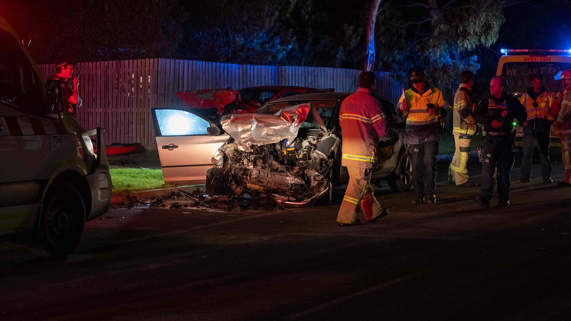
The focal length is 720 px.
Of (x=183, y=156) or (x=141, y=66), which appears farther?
(x=141, y=66)

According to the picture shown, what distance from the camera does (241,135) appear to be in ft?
33.8

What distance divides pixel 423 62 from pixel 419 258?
23.5 m

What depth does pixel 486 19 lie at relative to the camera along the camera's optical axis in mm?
25406

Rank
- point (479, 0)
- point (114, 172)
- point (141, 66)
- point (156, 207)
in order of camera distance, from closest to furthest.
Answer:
point (156, 207), point (114, 172), point (141, 66), point (479, 0)

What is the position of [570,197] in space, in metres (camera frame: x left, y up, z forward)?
(-4.28, -0.55, 10.82)

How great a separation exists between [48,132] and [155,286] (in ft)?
6.31

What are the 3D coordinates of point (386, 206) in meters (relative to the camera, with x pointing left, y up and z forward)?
(-1.46, -0.66, 10.41)

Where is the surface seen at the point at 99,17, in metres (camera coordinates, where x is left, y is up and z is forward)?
(6.12, 4.71, 23.69)

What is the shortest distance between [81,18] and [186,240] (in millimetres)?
17884

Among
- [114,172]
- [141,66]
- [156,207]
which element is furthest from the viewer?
[141,66]

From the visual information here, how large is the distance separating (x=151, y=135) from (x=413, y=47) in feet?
43.6

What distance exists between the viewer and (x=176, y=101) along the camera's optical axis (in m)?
19.6

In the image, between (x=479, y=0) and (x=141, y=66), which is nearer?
(x=141, y=66)

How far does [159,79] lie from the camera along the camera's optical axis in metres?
19.4

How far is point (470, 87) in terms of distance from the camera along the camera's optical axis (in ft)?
36.1

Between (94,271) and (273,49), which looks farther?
(273,49)

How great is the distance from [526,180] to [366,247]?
6.74 meters

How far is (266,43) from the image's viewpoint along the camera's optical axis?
1110 inches

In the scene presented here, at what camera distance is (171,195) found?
38.9ft

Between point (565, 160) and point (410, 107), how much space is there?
3.64m

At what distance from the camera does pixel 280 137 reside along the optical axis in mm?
9992

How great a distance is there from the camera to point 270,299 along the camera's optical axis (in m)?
5.33
